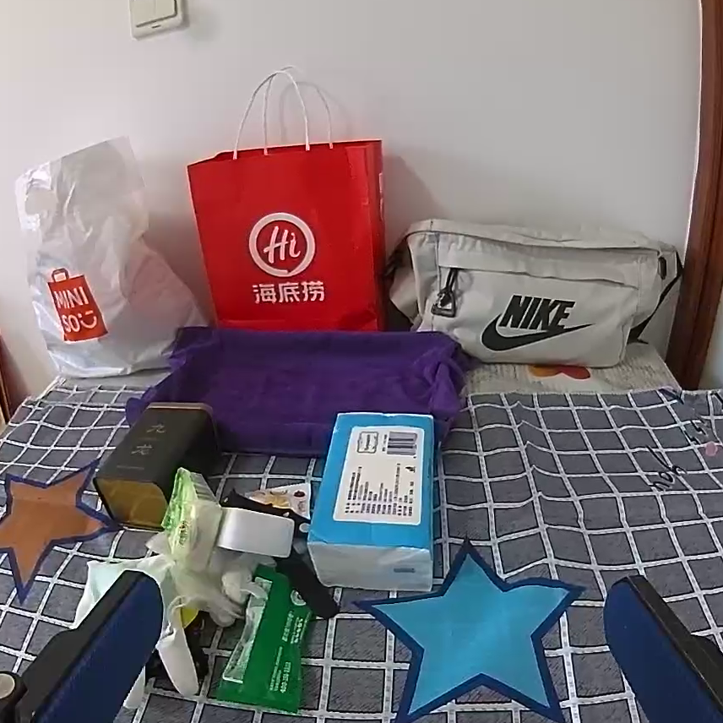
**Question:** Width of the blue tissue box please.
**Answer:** 8.8 cm

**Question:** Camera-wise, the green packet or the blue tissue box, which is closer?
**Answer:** the green packet

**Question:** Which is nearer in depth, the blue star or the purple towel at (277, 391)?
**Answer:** the blue star

